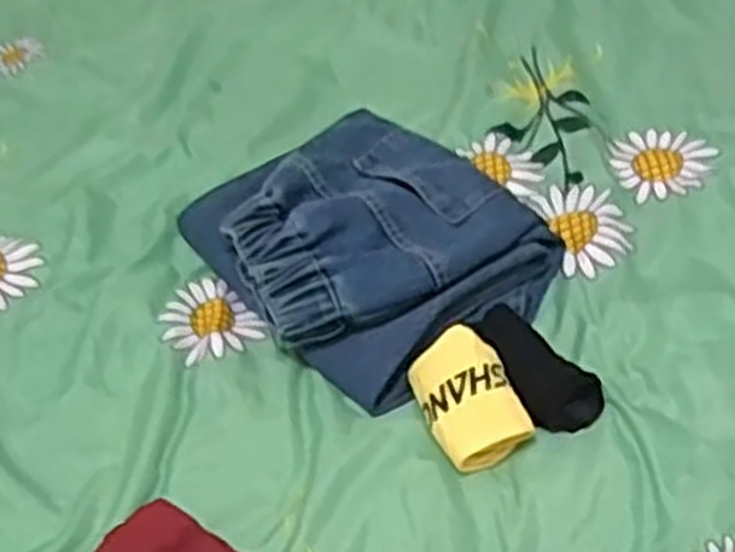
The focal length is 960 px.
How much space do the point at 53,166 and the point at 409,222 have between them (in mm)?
349

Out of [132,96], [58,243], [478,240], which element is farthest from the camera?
[132,96]

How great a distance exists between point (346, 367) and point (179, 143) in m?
0.308

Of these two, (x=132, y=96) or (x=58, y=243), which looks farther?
(x=132, y=96)

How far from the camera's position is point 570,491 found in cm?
61.7

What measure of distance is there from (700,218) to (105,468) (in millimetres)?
492

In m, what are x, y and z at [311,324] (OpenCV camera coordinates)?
(-0.039, 0.036, 0.680)

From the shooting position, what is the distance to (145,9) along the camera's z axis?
105.6cm

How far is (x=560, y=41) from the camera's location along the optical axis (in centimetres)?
94.5

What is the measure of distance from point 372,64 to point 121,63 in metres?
0.254

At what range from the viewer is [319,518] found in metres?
0.609

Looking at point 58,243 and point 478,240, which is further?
point 58,243

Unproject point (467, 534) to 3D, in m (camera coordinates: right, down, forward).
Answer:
(0.064, 0.166, 0.599)

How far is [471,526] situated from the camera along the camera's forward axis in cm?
60.3

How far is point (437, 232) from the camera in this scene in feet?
2.423

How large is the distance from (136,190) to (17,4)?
0.375 meters

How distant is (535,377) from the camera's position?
2.183ft

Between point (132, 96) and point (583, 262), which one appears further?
point (132, 96)

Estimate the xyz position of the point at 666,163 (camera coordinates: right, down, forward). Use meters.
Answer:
(0.254, -0.093, 0.822)

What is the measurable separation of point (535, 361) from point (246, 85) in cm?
43.0

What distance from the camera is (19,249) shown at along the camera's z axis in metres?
0.802

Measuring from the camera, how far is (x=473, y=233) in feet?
2.406

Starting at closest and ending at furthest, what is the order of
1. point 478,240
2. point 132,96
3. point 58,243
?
1. point 478,240
2. point 58,243
3. point 132,96
